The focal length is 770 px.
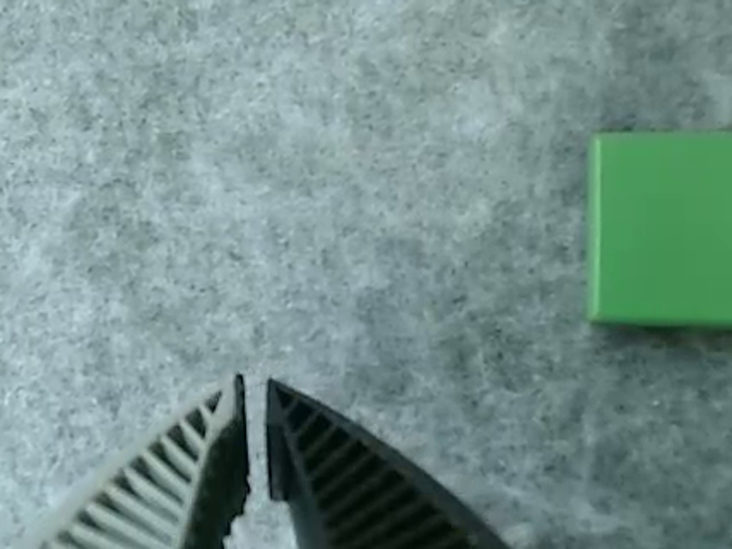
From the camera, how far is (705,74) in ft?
0.473

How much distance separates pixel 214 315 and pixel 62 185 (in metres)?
0.044

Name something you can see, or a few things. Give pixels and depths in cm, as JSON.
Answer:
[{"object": "green square", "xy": [700, 228], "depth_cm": 13.4}]

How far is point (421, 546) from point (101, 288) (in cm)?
9.5

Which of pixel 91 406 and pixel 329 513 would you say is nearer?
pixel 329 513

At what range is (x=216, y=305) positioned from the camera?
0.501 ft

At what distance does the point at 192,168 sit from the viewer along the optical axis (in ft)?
0.516

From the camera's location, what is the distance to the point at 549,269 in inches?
5.66

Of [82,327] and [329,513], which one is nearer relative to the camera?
[329,513]

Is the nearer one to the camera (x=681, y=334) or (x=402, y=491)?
(x=402, y=491)

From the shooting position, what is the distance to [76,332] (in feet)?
0.514

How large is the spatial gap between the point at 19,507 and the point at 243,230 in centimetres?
7.3

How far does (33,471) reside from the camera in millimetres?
155

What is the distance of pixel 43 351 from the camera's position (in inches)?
6.20

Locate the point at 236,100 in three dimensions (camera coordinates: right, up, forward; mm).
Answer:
(-26, 36, 158)

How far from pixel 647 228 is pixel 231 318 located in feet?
0.256

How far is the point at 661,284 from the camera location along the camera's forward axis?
13.4 centimetres

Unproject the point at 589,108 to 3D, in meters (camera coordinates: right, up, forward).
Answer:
(0.041, 0.030, 0.146)
